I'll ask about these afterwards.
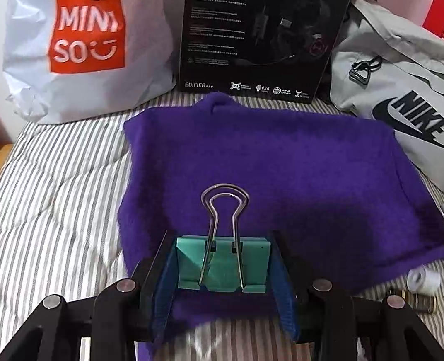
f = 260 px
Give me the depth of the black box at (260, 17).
27cm
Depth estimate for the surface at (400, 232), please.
24cm
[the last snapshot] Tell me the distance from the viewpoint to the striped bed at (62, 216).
21cm
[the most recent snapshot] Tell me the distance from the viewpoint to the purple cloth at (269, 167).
28cm
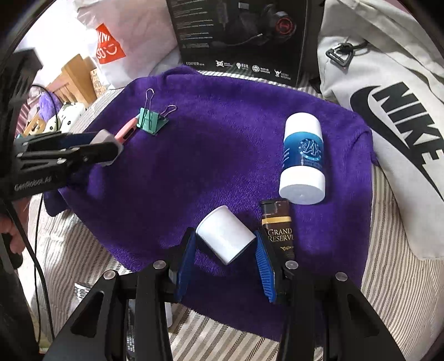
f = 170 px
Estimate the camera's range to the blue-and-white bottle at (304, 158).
11cm
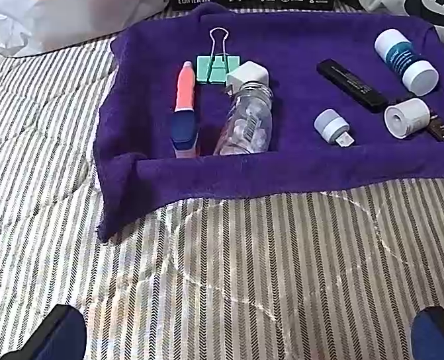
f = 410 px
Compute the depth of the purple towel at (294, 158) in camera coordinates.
29cm
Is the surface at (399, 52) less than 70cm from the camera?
Yes
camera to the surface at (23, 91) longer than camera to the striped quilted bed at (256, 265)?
Yes
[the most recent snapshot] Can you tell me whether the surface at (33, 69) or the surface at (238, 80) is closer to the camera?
The surface at (238, 80)
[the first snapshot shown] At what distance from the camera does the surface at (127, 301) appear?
7cm
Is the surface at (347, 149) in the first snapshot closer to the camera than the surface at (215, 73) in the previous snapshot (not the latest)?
No
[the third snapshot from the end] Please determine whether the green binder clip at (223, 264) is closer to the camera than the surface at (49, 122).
Yes
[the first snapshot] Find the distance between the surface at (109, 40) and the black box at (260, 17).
18cm
